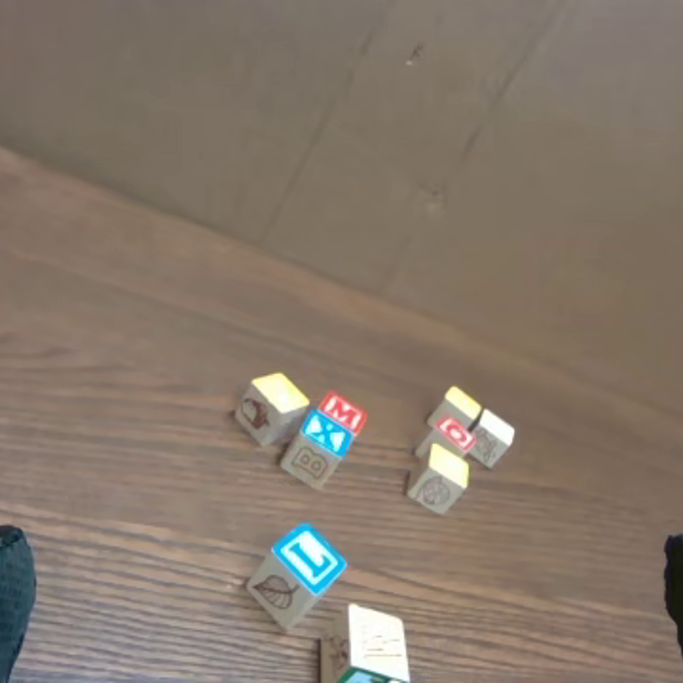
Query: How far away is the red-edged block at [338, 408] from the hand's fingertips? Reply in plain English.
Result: Looks like 30.9 cm.
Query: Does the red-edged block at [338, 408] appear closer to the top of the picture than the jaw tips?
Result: Yes.
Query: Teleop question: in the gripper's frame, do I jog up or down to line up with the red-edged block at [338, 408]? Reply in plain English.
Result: The gripper should go down.
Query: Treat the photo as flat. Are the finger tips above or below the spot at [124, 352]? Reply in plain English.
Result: In the photo, the finger tips are below the spot at [124, 352].
